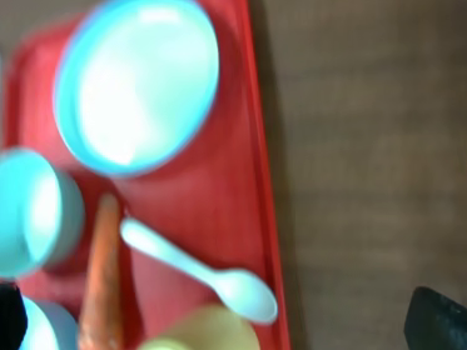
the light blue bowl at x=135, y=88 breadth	186 mm
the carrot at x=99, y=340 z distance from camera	328 mm
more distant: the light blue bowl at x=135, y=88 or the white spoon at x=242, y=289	the light blue bowl
